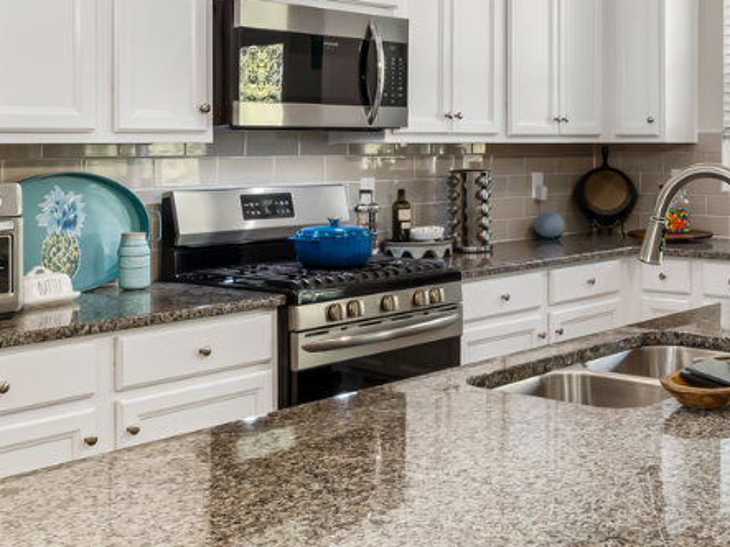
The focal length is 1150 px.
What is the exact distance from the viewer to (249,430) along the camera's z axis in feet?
5.92

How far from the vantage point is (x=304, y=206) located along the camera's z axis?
424 cm

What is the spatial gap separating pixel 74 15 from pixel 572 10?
2.30 meters

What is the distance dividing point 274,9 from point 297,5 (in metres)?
0.10

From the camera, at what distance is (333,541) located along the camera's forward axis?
127 centimetres

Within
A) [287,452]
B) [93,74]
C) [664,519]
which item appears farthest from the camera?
[93,74]

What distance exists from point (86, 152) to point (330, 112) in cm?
74

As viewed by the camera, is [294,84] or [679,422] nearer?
[679,422]

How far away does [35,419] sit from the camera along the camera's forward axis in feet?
9.83

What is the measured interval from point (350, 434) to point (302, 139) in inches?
102

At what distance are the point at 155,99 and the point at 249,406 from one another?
91 centimetres

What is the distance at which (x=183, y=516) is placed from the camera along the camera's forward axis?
139 centimetres

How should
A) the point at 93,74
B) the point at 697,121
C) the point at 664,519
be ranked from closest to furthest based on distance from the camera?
the point at 664,519 < the point at 93,74 < the point at 697,121

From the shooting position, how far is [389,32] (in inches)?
159

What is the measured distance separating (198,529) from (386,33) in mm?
2912

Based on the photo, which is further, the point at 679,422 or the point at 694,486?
the point at 679,422

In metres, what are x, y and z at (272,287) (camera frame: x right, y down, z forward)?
(-0.25, 0.03, 3.48)

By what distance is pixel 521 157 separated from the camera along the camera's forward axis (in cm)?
510

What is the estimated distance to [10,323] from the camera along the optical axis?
3.03 m

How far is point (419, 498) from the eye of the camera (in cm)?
140

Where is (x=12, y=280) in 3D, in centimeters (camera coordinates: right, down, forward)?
(-84, 0, 309)

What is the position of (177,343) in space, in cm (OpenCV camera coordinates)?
(-47, 17, 323)

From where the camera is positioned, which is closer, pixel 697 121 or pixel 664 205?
pixel 664 205
